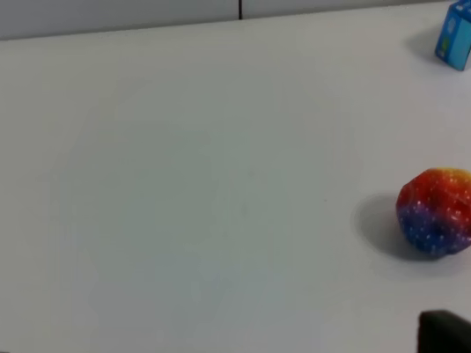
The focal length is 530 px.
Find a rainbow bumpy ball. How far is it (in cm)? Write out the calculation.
Location: (444, 211)
Endpoints: (425, 170), (464, 248)
Size in pixels = √((464 - 425)² + (248 - 170)²) = 87 px
Physical size ≈ 6.8 cm
Depth = focal length · physical size / size in pixels = 530 · 6.8 / 87 = 41.4 cm
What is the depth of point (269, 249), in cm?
45.9
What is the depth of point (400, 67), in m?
0.610
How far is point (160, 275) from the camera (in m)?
0.448
